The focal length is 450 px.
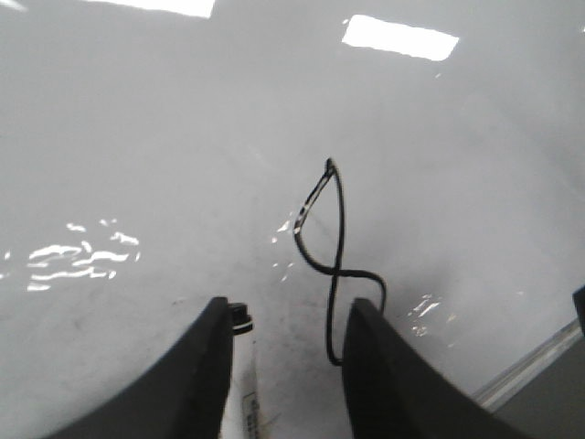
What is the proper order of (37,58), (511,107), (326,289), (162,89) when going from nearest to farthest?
(37,58)
(162,89)
(326,289)
(511,107)

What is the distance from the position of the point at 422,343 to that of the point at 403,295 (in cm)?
3.6

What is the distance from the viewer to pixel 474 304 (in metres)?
0.311

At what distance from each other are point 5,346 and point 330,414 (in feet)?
0.473

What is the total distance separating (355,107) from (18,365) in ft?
0.578

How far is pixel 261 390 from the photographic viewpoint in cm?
18.8

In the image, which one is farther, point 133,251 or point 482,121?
point 482,121

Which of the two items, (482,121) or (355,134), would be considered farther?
(482,121)

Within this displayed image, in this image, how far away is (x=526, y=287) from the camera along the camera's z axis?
0.369 meters

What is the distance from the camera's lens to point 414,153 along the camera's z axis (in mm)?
266

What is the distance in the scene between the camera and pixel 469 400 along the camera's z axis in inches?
2.86

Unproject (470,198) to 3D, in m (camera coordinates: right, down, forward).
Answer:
(0.121, -0.002, 0.309)

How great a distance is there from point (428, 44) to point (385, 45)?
0.043m

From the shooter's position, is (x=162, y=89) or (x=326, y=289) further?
(x=326, y=289)

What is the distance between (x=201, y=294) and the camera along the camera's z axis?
170 mm

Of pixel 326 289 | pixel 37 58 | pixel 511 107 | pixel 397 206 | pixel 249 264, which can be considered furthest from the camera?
pixel 511 107

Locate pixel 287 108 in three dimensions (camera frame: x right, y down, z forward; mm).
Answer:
(-3, -41, 199)

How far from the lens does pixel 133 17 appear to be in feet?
0.503

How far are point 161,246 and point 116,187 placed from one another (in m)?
0.026

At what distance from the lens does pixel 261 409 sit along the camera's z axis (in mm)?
188

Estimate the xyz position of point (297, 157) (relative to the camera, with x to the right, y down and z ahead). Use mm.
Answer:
(2, -20, 203)

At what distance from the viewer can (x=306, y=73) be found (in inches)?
8.16

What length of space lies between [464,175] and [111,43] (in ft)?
0.779
